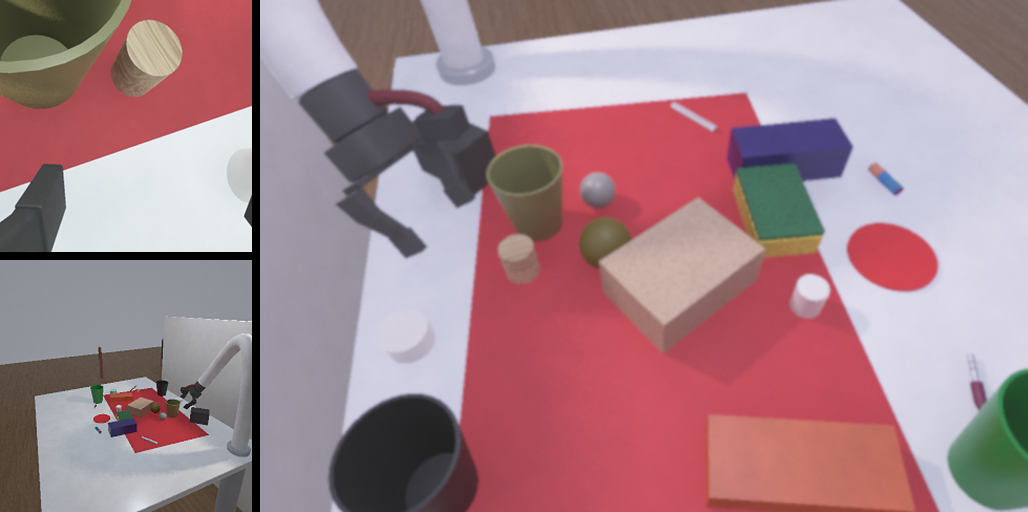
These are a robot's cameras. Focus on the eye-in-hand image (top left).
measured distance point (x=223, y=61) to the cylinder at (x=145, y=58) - 11 cm
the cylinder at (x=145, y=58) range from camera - 11 cm
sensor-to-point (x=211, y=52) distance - 18 cm
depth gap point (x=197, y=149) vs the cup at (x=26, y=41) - 3 cm
